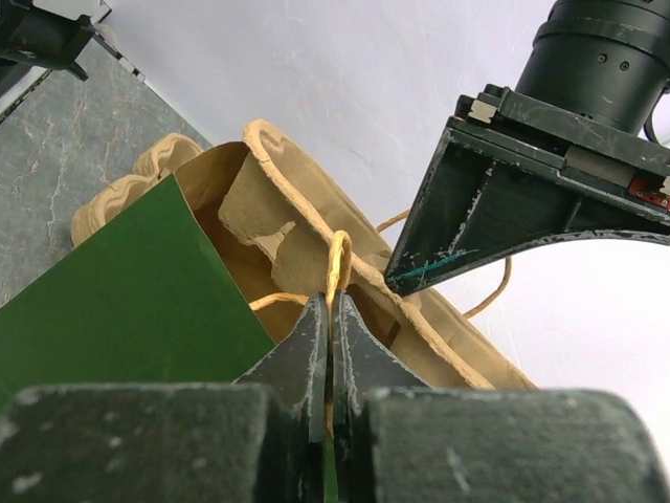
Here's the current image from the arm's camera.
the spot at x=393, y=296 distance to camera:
8.1 inches
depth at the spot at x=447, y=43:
26.9 inches
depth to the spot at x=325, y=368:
3.6 inches
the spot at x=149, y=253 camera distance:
8.5 inches
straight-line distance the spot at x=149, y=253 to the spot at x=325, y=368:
6.0 inches
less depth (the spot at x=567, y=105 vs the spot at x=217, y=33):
the spot at x=567, y=105
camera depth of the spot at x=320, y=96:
29.2 inches
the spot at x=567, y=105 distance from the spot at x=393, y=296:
4.2 inches
